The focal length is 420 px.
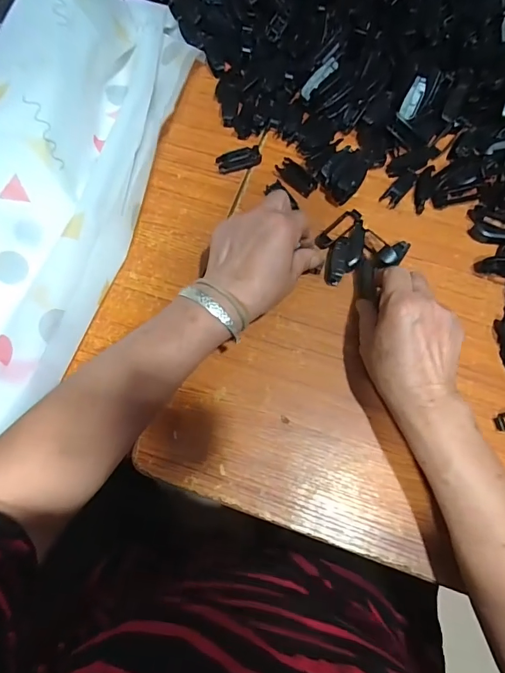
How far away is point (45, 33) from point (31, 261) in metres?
0.211

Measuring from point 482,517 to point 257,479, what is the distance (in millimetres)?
174

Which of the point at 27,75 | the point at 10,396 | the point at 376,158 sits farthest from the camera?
the point at 376,158

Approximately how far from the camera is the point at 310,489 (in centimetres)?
36.8

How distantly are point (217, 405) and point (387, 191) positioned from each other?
0.294 m

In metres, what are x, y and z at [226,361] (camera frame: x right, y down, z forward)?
(-0.025, 0.024, 0.401)

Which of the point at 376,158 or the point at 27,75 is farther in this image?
the point at 376,158

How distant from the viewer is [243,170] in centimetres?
46.4

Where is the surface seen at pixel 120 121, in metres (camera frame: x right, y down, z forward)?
(-0.137, -0.224, 0.436)

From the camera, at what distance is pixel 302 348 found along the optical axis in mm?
407

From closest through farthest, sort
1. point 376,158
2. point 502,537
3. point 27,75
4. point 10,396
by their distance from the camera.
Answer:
point 502,537
point 10,396
point 27,75
point 376,158

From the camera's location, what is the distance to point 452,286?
42.3cm

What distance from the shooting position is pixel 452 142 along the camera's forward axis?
472 millimetres

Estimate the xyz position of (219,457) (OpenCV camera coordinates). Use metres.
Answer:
(-0.029, 0.109, 0.377)

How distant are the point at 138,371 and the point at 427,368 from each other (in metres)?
0.218

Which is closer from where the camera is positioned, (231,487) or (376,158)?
(231,487)

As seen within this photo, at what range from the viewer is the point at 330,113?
45.7 cm

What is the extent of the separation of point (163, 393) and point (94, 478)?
75mm

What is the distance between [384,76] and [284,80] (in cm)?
10.8

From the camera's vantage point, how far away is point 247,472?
371 mm

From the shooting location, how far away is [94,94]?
442mm

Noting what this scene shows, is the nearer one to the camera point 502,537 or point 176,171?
point 502,537

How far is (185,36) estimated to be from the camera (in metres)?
0.507
